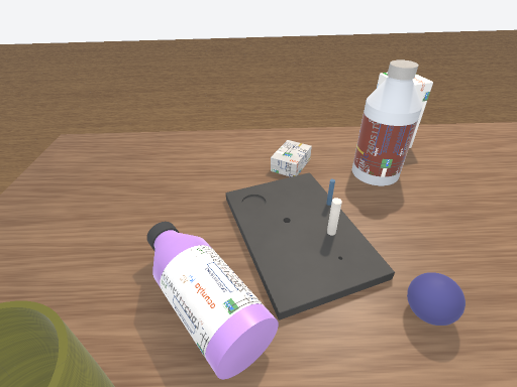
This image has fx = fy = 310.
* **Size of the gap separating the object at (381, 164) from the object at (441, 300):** 163 mm
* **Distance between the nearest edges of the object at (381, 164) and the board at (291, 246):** 63 mm
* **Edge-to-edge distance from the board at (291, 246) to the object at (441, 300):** 19 mm
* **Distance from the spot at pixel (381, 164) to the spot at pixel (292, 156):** 117 mm
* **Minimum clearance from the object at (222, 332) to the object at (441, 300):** 116 mm
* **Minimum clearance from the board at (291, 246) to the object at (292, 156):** 8 mm
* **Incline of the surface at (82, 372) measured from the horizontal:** 90°
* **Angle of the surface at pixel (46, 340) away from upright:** 1°
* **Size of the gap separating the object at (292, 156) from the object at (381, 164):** 63 mm
